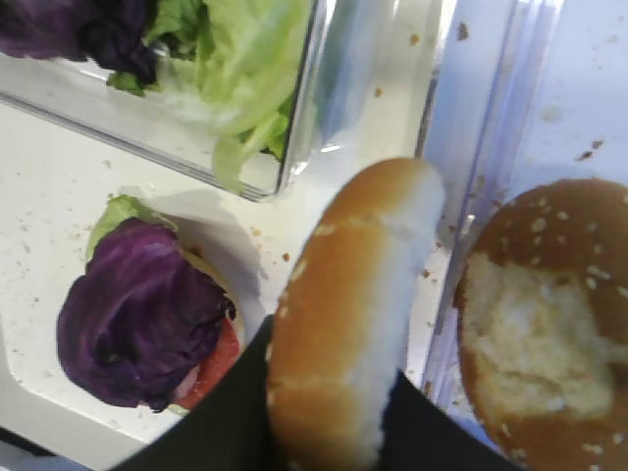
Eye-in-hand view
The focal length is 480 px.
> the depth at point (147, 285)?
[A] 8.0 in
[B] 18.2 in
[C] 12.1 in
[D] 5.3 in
[A] 8.0 in
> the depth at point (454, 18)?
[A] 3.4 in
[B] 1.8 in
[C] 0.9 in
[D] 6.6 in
[D] 6.6 in
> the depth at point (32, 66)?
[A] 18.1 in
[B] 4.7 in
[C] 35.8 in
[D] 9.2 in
[D] 9.2 in
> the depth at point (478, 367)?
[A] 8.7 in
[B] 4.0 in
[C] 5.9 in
[C] 5.9 in
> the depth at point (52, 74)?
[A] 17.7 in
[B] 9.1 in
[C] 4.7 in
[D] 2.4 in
[B] 9.1 in
